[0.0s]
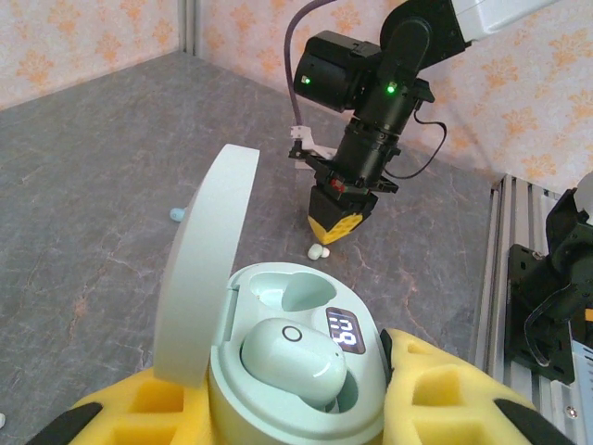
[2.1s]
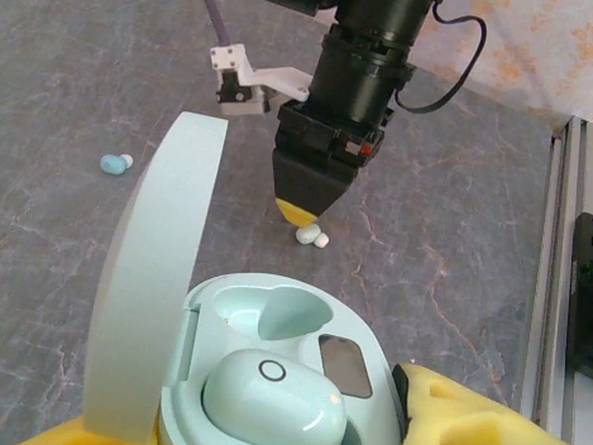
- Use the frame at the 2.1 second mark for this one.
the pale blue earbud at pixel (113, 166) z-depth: 0.408 m.
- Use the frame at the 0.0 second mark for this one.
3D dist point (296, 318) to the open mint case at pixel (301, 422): 0.028 m.
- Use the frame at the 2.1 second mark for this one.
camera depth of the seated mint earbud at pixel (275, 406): 0.069 m.
